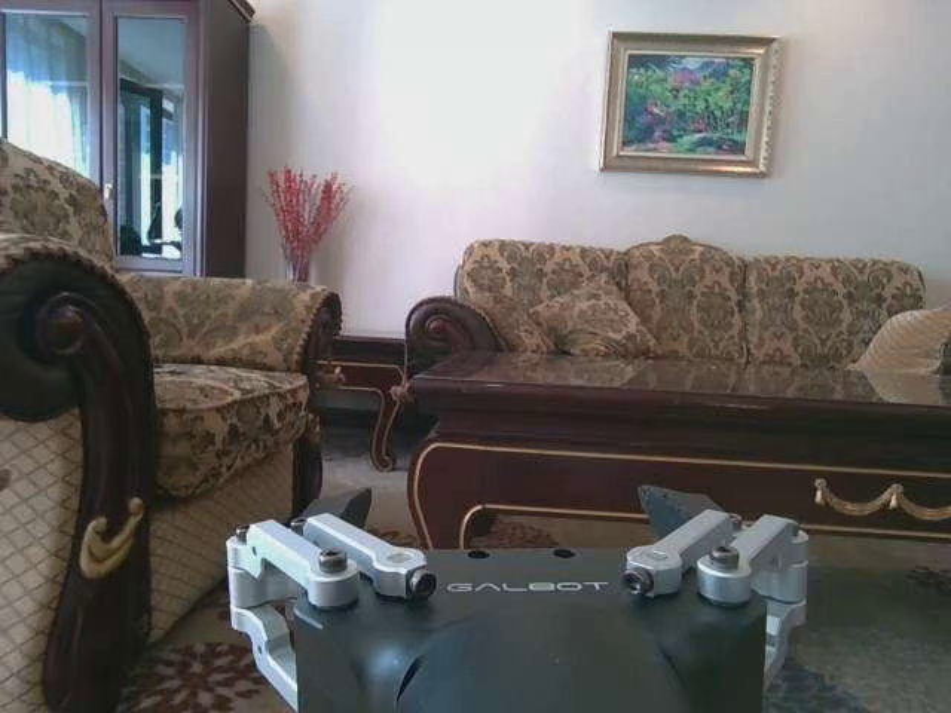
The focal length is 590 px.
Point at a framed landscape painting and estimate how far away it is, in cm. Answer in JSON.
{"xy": [688, 97], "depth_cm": 279.2}
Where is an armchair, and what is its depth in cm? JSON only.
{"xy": [159, 427], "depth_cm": 91.0}
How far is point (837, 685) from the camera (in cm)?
99.7
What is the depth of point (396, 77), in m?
2.886
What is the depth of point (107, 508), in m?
0.794
